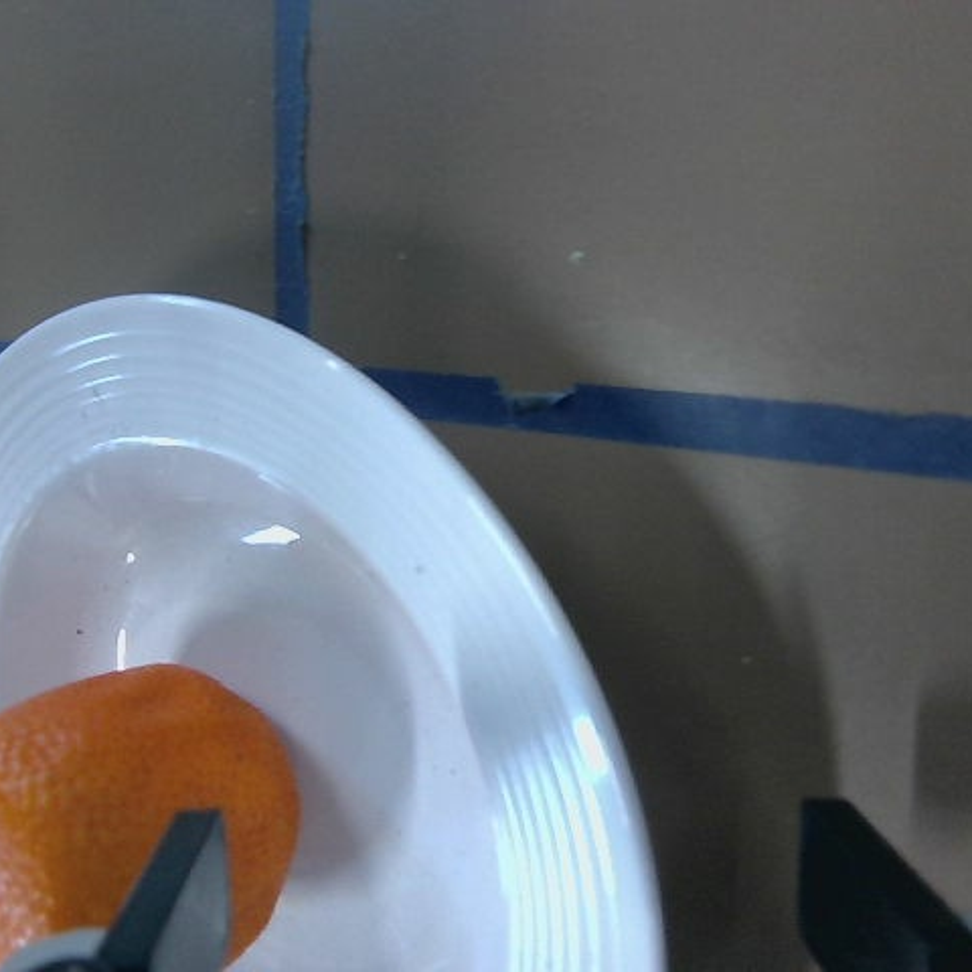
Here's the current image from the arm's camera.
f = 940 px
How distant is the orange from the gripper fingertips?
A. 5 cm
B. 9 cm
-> B
